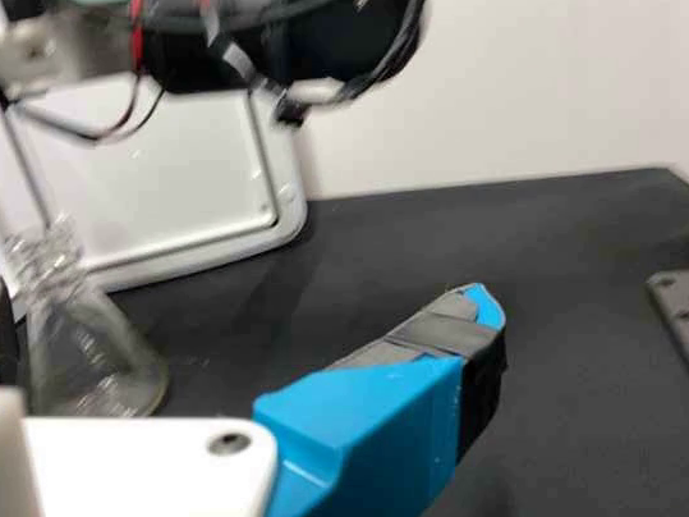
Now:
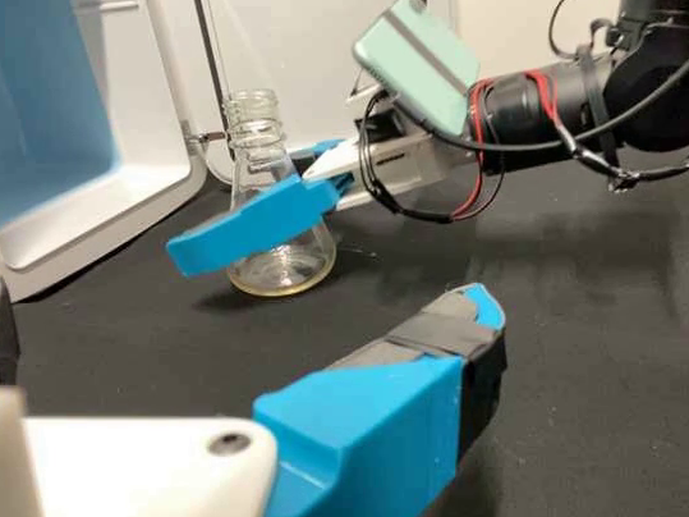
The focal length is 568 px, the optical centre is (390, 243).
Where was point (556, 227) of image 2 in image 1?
[389, 308]
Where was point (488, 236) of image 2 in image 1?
[324, 326]
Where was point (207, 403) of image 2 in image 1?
out of view
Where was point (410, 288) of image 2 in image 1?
[234, 401]
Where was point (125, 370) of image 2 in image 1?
out of view
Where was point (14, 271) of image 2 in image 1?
out of view
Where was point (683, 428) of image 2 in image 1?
out of view
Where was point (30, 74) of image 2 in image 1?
out of view
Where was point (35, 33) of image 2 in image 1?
out of view
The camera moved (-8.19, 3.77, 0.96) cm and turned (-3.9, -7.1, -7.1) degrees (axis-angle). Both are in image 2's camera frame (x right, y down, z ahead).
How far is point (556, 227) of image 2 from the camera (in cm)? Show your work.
Same point in image 1: (389, 308)
Lens distortion: small
Corrected for the turn = (389, 308) rotated by (3.9, 7.1, 7.1) degrees = (454, 273)
Shift in x = 454 − 556 = -102 px
Pixels from centre = 454 − 390 = 64 px
Depth = (focal length × move right − pixels from centre × move ahead) / shift = (568 × (-8.19) − 64 × 0.96) / (-102) = (-4651.92 − 61.44) / (-102) = -4713.36 / (-102) = 46.2 cm
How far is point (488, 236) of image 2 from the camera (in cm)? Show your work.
Same point in image 1: (324, 326)
Lens distortion: small
Corrected for the turn = (324, 326) rotated by (3.9, 7.1, 7.1) degrees = (388, 282)
Shift in x = 388 − 488 = -100 px
Pixels from centre = 388 − 390 = -2 px
Depth = (focal length × move right − pixels from centre × move ahead) / shift = (568 × (-8.19) − (-2) × 0.96) / (-100) = (-4651.92 − (-1.92)) / (-100) = -4650 / (-100) = 46.5 cm
